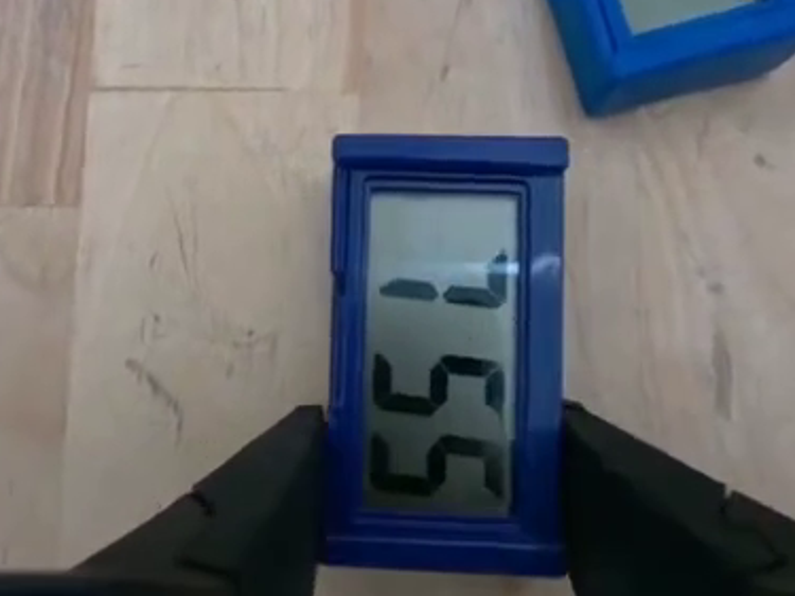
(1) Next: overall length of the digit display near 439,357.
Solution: 4.3 cm
